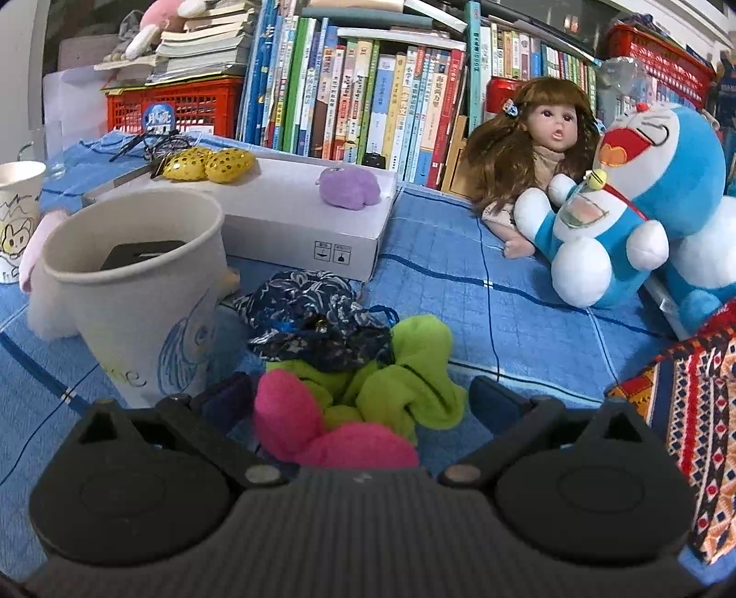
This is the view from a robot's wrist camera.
**Is the width of the purple plush at 351,187 above 1.7 in?**
yes

**How far away from the viewer does the purple plush at 351,187 sit?**
14.0 in

**Where along the depth axis is the white cardboard box at 295,227, counting from the camera?**
9.1 in

